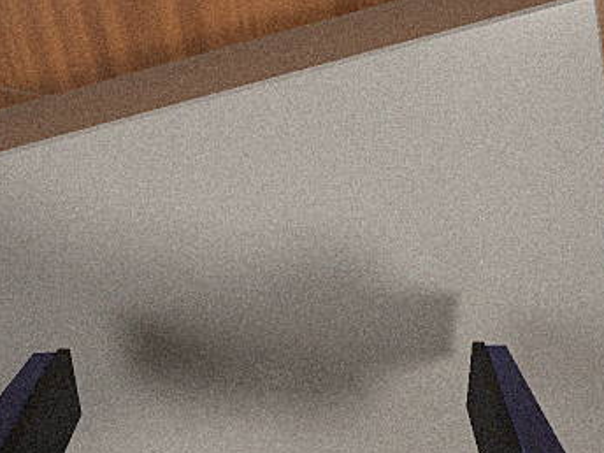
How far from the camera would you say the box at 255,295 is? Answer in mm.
149mm
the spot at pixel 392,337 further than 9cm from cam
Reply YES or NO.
YES
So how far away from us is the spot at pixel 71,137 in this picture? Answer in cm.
13cm
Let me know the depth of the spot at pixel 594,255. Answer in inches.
6in
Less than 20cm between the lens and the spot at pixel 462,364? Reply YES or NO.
YES
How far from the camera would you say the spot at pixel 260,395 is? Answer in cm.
16cm
